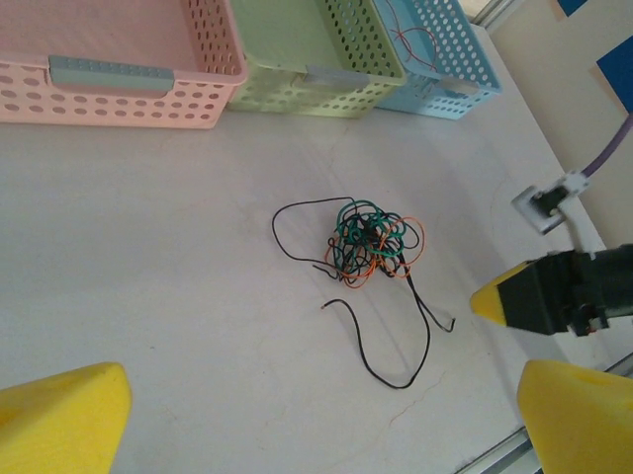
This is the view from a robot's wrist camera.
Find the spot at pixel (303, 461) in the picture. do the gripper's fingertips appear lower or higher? higher
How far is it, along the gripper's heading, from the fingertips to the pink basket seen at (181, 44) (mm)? 391
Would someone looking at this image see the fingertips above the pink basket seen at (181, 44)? no
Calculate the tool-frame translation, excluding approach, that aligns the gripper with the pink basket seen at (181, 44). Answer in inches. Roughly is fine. 6 to the left and 3 up
